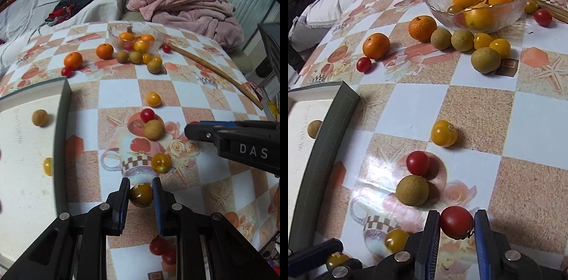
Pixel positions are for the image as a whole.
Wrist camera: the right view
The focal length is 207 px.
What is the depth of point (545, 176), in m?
0.148
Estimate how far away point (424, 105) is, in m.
0.197
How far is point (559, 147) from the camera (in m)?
0.151
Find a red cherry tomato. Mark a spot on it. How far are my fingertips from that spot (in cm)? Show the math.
Where the fingertips would meet: at (457, 222), depth ≈ 12.9 cm
Red cherry tomato: at (457, 221), depth ≈ 11.5 cm
Ahead = object depth - fingertip depth = 11.5 - 12.9 = -1.4 cm
Right of the fingertips ≈ 0.0 cm
Down from the fingertips ≈ -0.4 cm
Distance = √(ahead² + right² + down²) = √((-1.4)² + 0.0² + (-0.4)²) = 1.5 cm
